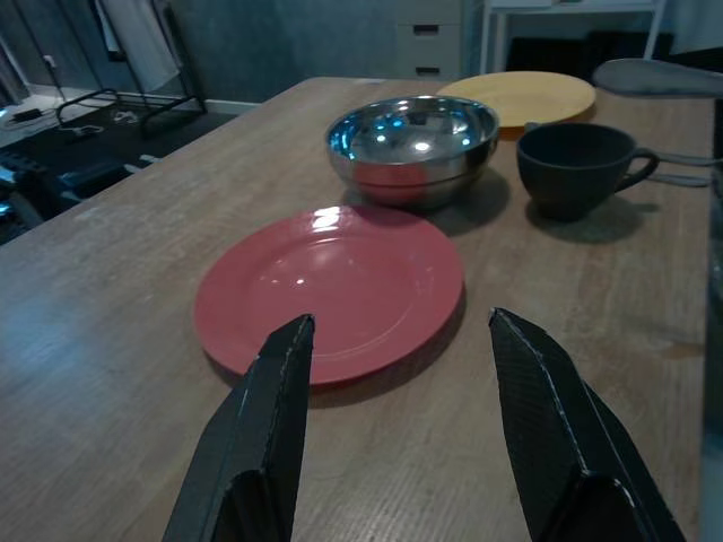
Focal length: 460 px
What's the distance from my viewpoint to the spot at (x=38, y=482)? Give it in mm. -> 268 mm
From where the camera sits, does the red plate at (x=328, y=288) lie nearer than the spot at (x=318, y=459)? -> No
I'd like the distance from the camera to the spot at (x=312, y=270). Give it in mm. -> 389 mm
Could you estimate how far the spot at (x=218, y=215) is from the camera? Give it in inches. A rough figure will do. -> 20 in
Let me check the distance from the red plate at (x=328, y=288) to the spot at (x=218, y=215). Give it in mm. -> 198 mm
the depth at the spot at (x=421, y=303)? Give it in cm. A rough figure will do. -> 34 cm
